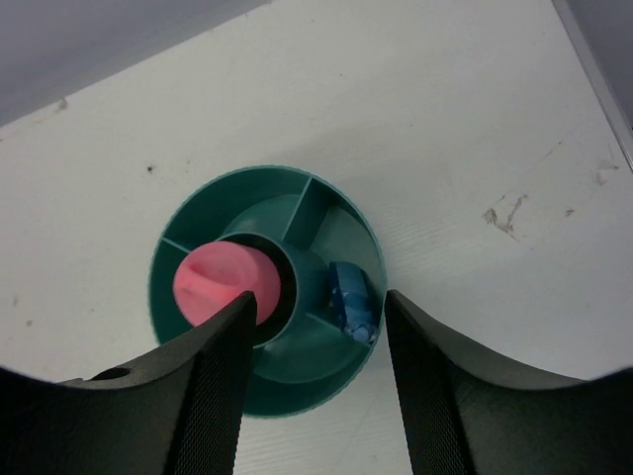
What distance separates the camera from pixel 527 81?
30.4 centimetres

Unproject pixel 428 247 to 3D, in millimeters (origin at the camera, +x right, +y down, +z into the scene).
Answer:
(82, 3, 306)

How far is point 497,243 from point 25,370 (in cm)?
43.7

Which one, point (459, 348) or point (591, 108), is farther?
point (591, 108)

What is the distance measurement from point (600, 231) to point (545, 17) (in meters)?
0.175

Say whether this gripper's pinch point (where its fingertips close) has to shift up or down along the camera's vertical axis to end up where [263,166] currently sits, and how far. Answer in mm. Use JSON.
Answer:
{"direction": "up", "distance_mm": 64}

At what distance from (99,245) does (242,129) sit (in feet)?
0.571

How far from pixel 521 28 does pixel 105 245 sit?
40.7cm

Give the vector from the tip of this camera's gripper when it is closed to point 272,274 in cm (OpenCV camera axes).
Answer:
(-2.3, -0.3, 3.7)

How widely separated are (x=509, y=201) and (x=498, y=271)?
5.5cm

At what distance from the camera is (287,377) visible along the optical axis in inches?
11.19

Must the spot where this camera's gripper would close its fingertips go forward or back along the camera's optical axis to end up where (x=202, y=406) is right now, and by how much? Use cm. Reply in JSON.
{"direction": "back", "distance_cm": 6.6}

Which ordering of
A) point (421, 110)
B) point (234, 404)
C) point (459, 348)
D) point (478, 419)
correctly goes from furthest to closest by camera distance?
point (421, 110)
point (234, 404)
point (459, 348)
point (478, 419)

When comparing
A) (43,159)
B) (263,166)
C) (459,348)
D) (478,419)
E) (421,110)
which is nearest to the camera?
(478,419)

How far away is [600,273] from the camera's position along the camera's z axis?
0.922ft

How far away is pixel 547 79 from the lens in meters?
0.302

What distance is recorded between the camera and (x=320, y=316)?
22.6 cm

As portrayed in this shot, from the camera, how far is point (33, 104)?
15.64 inches

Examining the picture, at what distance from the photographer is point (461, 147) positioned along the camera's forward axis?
0.309m

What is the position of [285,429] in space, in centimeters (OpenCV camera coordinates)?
(-3.1, 15.0, 31.2)

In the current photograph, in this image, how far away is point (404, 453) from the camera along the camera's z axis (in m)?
0.294

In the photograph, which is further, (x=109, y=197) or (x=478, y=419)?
(x=109, y=197)

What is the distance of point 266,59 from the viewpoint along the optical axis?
0.349 metres

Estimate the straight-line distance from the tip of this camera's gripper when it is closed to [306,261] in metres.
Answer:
0.085

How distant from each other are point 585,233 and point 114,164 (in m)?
0.408

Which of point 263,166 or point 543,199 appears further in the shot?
point 543,199

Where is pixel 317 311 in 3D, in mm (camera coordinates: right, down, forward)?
(-4, 40, 230)
